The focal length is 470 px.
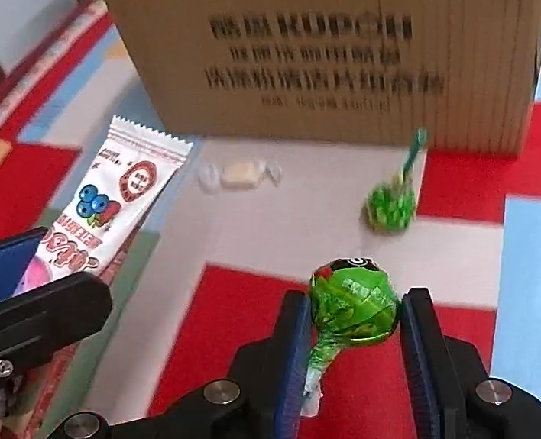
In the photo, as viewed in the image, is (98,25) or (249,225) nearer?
(249,225)

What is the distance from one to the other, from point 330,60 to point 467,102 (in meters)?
0.073

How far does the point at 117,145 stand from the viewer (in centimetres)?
13.9

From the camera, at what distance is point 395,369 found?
7.74 inches

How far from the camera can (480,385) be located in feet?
0.245

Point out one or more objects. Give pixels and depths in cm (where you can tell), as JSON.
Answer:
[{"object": "green-wrapped lollipop", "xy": [353, 300], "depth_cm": 11.0}, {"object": "clear-wrapped candy", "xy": [240, 174]}]

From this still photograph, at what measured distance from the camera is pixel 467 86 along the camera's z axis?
0.688 ft

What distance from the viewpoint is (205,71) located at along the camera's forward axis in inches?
10.18

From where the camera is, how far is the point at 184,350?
229 mm

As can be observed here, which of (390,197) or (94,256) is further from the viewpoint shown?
(390,197)

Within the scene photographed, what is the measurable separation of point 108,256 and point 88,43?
415mm

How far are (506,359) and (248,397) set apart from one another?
0.151m

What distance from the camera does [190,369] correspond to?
8.75 inches

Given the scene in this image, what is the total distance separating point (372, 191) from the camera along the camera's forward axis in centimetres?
25.5

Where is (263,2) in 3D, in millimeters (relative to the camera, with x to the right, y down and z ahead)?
(-6, -101, 206)

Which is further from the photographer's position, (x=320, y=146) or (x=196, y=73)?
(x=320, y=146)

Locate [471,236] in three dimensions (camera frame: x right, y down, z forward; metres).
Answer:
(0.101, 0.010, 0.223)

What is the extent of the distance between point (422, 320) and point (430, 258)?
13.3 cm
